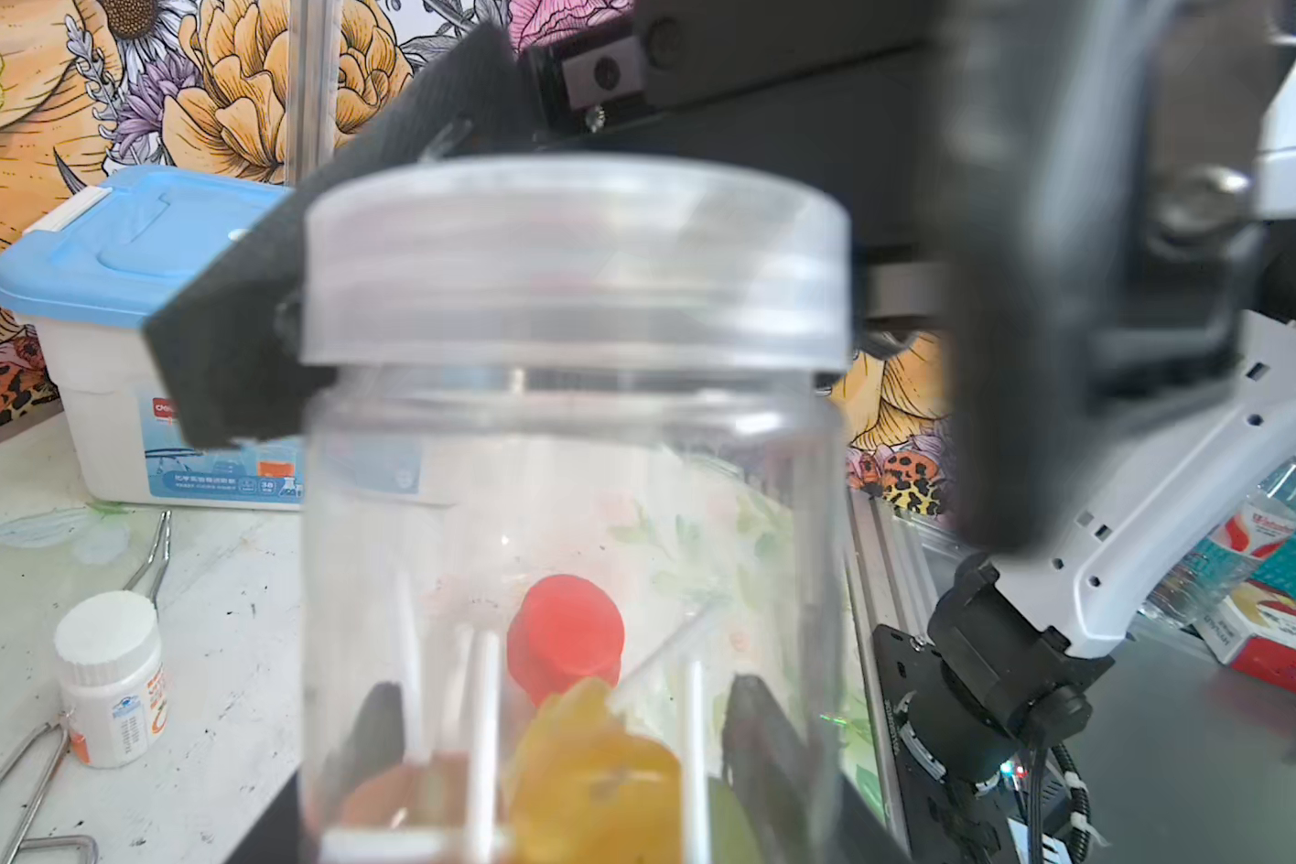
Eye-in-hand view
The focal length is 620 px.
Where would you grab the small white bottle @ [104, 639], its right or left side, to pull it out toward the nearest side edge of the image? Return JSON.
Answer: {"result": "left"}
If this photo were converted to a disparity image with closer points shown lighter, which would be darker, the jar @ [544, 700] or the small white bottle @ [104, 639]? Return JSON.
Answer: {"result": "the small white bottle"}
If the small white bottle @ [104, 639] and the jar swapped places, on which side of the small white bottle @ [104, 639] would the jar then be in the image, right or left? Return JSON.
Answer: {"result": "left"}
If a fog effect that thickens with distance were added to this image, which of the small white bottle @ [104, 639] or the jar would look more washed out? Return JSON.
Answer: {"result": "the small white bottle"}
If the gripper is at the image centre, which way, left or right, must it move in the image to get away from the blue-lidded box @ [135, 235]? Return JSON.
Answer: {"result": "right"}
